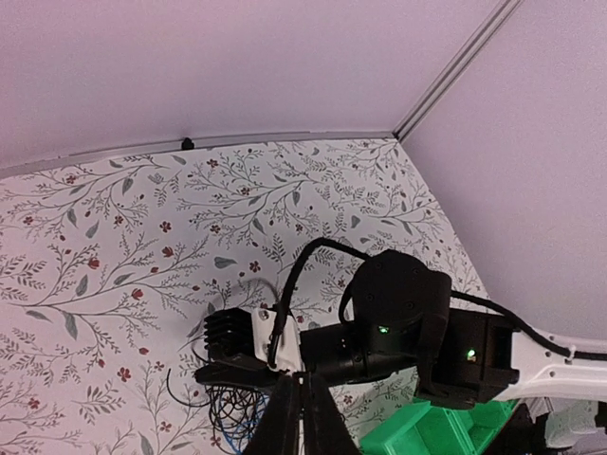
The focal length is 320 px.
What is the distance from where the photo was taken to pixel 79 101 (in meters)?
0.367

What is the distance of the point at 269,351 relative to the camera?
200 millimetres

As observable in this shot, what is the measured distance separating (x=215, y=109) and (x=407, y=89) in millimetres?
445

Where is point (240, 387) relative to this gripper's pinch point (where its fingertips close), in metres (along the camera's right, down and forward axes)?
(-0.053, 0.093, 0.164)

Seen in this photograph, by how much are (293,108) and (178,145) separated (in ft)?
0.752

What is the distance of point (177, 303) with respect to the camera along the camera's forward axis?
1.285 ft

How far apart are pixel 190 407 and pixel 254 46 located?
0.499 m

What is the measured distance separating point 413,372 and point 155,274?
427mm

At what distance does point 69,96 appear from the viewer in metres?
0.350

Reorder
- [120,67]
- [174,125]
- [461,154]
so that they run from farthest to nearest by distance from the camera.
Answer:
[461,154], [174,125], [120,67]

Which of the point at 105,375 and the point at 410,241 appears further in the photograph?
the point at 410,241

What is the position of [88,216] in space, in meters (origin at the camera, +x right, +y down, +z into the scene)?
(-0.301, -0.009, 0.393)

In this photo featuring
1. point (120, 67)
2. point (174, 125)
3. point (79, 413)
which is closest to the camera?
point (79, 413)

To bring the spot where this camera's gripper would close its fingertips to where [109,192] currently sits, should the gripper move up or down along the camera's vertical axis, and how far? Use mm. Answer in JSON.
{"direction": "up", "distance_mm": 97}

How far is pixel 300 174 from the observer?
0.592 meters

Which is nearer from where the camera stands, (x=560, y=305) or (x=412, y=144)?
(x=560, y=305)

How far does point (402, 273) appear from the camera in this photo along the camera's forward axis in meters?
0.213

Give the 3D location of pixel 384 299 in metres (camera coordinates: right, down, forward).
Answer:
(0.055, 0.050, 0.204)

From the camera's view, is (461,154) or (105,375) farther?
(461,154)

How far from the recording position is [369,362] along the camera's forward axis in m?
0.249

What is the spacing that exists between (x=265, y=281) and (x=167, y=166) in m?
0.242

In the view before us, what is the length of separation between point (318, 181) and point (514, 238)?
1.524 feet

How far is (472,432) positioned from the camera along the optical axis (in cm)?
44.1

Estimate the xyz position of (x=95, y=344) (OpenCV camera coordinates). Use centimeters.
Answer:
(-24.9, 14.7, 32.0)

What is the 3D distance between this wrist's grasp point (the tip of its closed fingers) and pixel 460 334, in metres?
0.205

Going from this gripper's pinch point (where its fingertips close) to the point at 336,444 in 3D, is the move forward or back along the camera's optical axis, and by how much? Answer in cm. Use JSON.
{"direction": "back", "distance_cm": 3.6}

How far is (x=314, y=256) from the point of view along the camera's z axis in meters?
0.513
